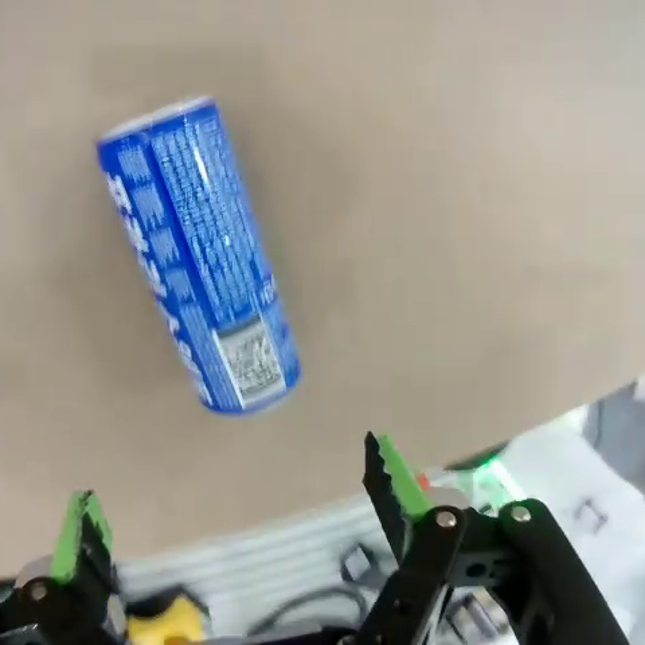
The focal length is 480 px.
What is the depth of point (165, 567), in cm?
52.9
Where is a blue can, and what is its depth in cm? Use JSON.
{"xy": [168, 161], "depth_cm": 15.4}
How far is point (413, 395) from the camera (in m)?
0.31
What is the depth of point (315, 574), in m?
0.59
